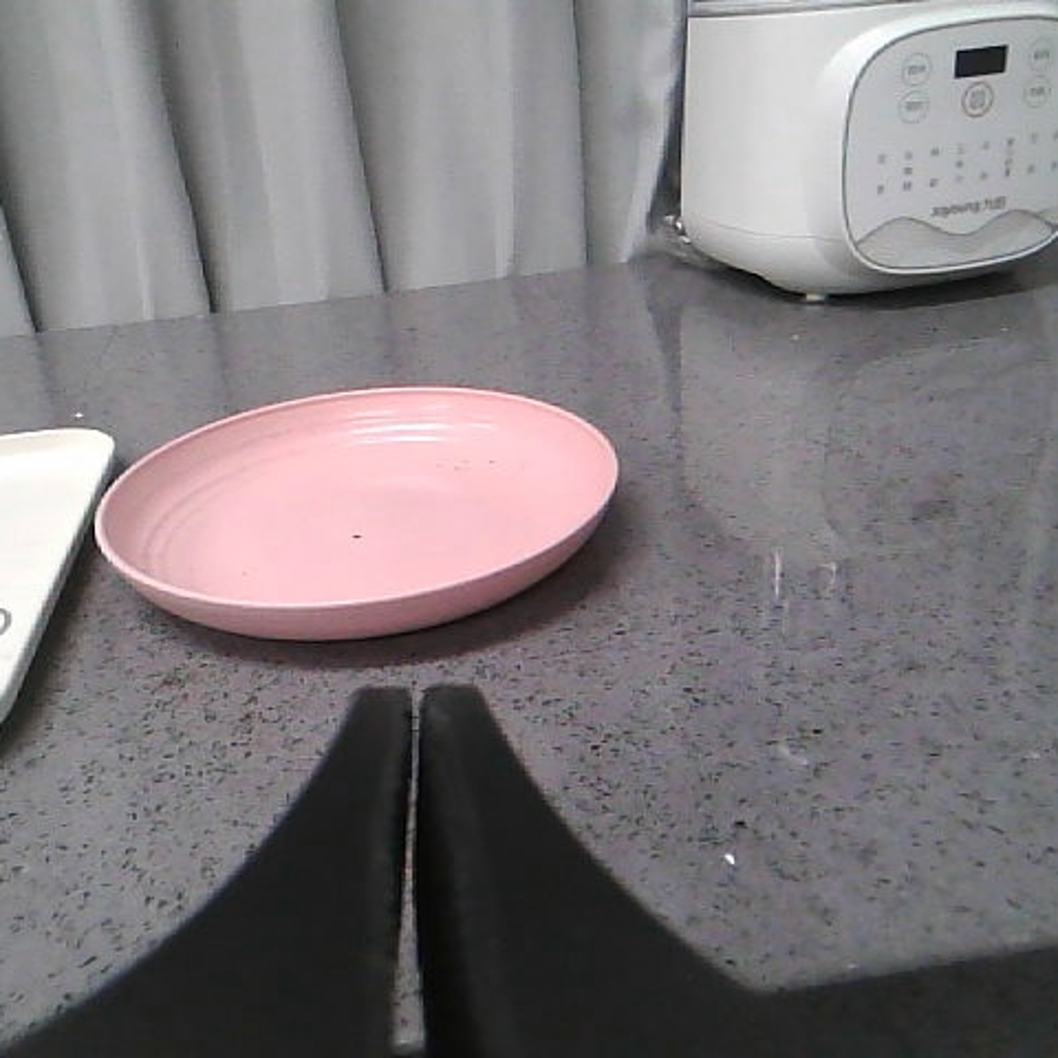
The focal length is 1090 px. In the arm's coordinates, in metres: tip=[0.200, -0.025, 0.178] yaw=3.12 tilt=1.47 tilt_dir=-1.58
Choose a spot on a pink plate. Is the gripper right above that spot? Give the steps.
Pink plate: at (366, 512)
Going straight down, the gripper lands: below the picture
Gap right in the picture ≈ -0.029 m
Gap up in the picture ≈ 0.297 m
Picture right, in the arm's axes = (cos(yaw), sin(yaw)) = (cos(3.12), sin(3.12)) = (-1.000, 0.022)
Picture up, in the arm's axes = (-sin(yaw), cos(yaw)) = (-0.022, -1.000)
Move = gap right * picture right + gap up * picture up = -0.029 * (-1.000, 0.022) + 0.297 * (-0.022, -1.000) = (0.022, -0.298) m
New position = tip + move = (0.200, -0.025) + (0.022, -0.298) = (0.222, -0.323) m
Length of the move = sqrt(0.022^2 + (-0.298)^2) = 0.299 m
Lined up (within 0.02 m)? 0.299 >= 0.02, so no
